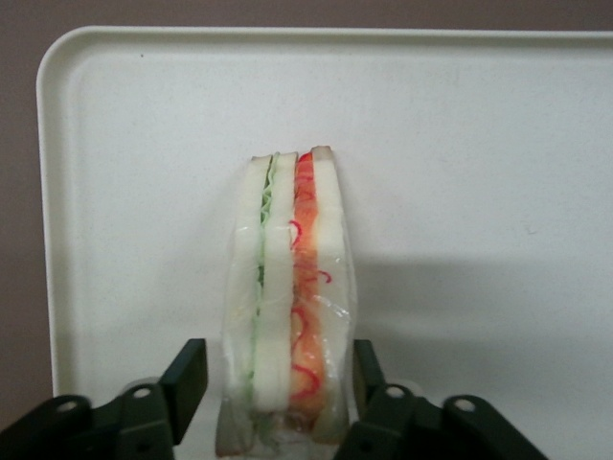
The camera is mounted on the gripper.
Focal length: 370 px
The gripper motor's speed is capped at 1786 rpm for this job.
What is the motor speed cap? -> The motor speed is capped at 1786 rpm.
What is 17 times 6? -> 17 times 6 is 102.
How far back from the lens is the wrapped sandwich near [286, 297]? In metres, please. Round it. -> 0.14 metres
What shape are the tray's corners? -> Rounded
How much distance separates the camera from point [292, 277]? In metres, please. Round it. -> 0.15 metres
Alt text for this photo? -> A plastic-wrapped sandwich sits between black gripper fingers on a pale tray.
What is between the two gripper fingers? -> A wrapped sandwich
